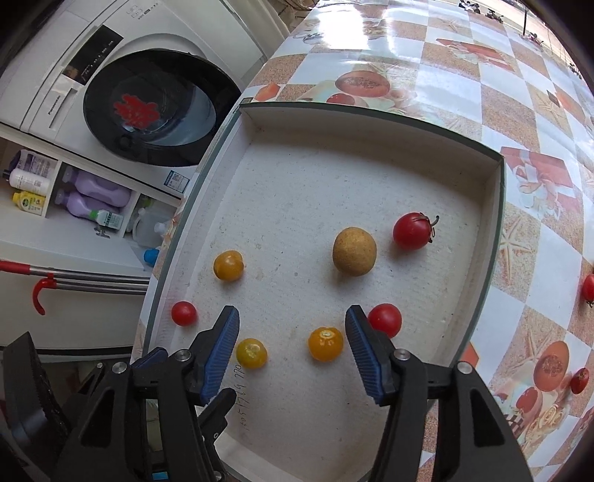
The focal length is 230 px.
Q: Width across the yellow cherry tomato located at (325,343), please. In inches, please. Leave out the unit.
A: 0.8
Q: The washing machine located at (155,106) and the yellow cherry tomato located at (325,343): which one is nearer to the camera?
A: yellow cherry tomato
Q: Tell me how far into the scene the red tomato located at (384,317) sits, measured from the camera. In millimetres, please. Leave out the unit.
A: 116
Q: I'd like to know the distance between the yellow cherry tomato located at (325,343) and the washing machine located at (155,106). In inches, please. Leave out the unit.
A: 23.7
